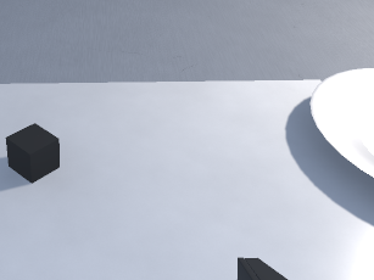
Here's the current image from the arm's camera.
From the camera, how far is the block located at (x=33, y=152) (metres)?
approximately 0.308 m
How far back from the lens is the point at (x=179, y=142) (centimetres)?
approximately 37.9 cm
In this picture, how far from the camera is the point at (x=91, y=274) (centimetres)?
approximately 27.0 cm
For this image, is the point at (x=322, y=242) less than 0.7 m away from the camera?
yes
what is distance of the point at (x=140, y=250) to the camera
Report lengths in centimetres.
approximately 29.0 cm
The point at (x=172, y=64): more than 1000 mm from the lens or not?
no
